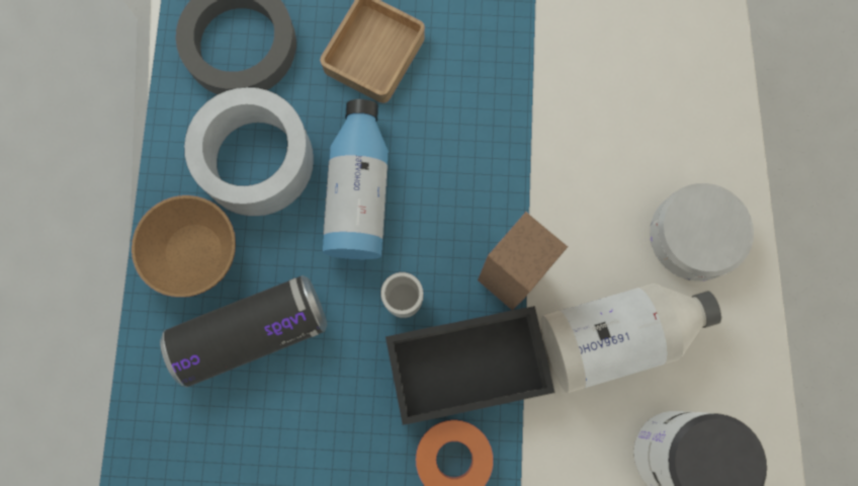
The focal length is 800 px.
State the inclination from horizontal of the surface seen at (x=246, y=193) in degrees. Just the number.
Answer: 0
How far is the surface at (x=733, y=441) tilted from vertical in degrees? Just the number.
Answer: 90
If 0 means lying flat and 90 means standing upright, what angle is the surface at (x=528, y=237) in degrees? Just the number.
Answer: 0
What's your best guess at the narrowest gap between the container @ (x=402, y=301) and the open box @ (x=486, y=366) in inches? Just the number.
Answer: 0.6
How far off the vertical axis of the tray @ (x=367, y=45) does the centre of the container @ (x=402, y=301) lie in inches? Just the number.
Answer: 9.5
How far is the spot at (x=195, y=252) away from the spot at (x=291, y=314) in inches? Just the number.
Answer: 4.9
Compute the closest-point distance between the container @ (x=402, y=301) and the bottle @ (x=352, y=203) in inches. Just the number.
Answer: 0.9
